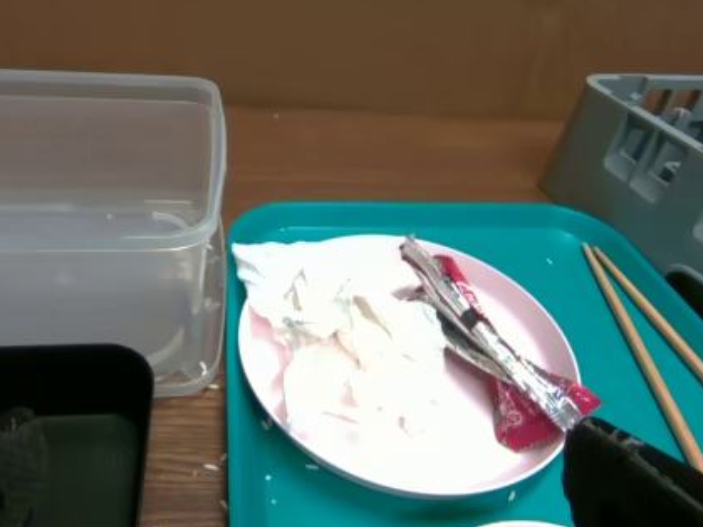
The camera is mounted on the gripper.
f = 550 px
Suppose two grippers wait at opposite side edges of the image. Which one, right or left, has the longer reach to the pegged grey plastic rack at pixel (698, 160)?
left
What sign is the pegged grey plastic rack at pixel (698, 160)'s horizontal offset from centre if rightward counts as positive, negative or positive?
positive
